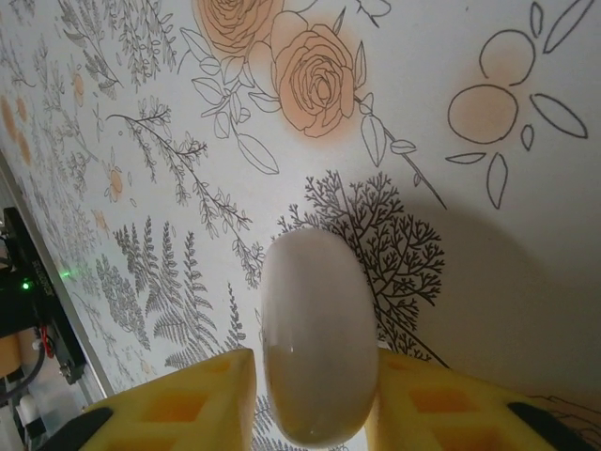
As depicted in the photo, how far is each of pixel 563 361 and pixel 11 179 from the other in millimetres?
472

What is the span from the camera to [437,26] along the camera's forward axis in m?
0.07

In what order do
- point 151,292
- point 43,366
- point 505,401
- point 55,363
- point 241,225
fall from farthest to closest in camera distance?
point 43,366, point 55,363, point 151,292, point 241,225, point 505,401

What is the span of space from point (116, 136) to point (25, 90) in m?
0.15

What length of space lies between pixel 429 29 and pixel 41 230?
1.269 feet

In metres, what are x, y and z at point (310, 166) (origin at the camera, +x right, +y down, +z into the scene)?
(0.002, -0.016, 0.102)

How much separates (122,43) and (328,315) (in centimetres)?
15.2

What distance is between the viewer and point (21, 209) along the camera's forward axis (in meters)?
0.38

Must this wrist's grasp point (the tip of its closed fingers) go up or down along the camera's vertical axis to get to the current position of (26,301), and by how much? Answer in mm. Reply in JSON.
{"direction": "down", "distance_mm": 40}

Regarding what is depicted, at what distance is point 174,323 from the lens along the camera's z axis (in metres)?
0.19

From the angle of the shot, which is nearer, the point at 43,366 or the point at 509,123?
the point at 509,123

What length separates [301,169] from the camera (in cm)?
10.5

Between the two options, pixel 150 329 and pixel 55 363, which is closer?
pixel 150 329

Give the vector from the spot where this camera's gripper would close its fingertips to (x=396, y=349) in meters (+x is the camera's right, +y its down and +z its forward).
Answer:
(0.024, -0.002, 0.004)

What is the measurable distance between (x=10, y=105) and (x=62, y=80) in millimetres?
145

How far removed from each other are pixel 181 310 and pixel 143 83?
105mm

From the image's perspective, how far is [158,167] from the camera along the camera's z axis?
16.0cm

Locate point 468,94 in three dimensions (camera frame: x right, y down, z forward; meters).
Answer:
(0.032, -0.025, 0.071)

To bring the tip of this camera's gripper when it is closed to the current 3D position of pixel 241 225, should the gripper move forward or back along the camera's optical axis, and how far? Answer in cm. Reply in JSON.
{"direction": "forward", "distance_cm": 3.6}

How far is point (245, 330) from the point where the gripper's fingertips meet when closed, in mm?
57

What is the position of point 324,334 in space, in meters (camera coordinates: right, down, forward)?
(0.004, 0.021, 0.070)

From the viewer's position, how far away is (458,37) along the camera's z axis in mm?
69

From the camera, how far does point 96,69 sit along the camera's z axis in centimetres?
18.0

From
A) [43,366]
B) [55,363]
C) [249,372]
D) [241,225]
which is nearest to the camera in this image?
[249,372]

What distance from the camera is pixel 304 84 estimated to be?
0.10 metres

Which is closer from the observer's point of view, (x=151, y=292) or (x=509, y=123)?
(x=509, y=123)

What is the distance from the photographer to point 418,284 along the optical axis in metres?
0.09
